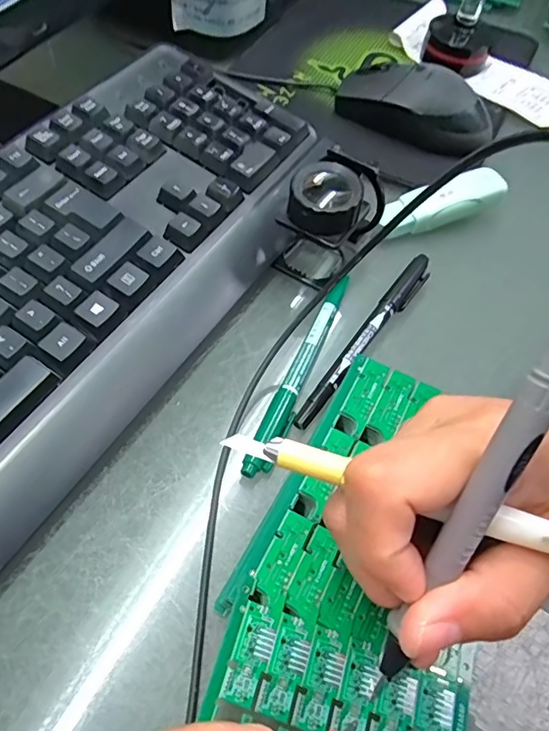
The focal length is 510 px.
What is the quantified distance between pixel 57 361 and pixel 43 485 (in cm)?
5.7

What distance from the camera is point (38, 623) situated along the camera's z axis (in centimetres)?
19.4

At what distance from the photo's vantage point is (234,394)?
26.7cm

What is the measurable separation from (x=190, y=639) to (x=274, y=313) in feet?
0.593

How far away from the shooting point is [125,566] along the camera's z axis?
210 millimetres

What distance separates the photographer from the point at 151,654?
0.629 ft

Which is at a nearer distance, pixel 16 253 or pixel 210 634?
pixel 210 634

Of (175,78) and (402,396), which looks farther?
(175,78)

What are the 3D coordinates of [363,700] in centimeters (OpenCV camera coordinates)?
(3.1, 11.6, 16.7)

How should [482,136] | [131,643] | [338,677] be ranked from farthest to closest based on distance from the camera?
[482,136], [131,643], [338,677]

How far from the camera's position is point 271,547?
0.196 meters

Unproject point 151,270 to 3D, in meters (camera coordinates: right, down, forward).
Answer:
(-0.065, -0.049, 0.271)

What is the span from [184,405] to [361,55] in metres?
0.361

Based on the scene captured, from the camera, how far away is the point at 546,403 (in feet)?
0.404

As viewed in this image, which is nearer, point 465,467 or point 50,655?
point 465,467

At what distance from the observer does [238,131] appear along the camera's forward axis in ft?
1.108

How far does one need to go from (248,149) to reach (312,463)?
24.3cm

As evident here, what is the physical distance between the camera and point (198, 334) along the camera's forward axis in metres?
0.278

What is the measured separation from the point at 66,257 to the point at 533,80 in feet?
1.305

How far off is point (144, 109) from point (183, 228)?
9.8cm

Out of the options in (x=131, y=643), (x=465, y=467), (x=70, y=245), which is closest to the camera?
(x=465, y=467)

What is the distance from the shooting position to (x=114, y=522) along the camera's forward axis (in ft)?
0.725

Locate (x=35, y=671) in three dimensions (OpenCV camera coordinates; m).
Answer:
(-0.094, 0.121, 0.184)
